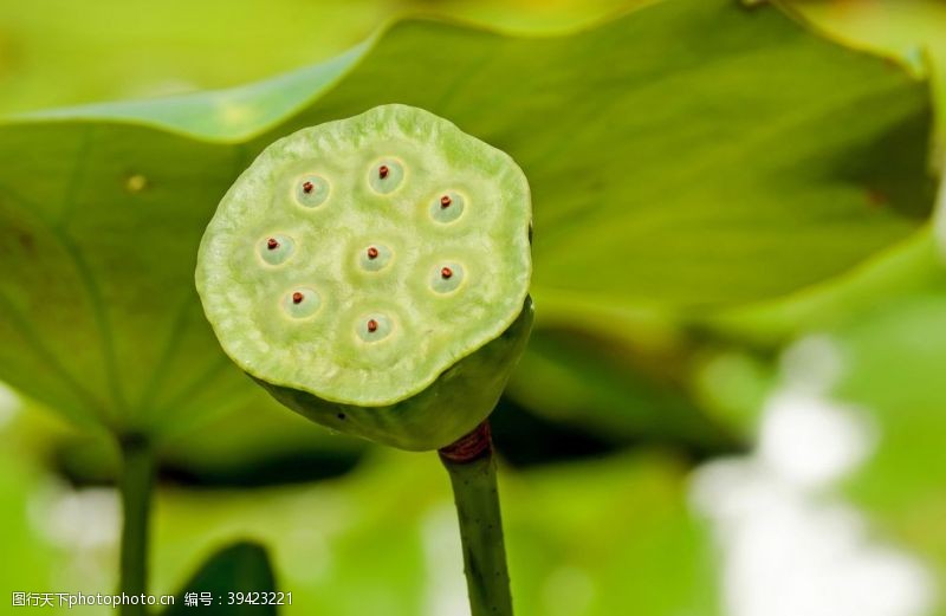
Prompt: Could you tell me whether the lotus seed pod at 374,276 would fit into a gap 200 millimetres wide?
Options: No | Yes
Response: Yes

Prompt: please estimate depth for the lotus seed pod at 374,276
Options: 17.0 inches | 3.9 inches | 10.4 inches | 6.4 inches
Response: 17.0 inches

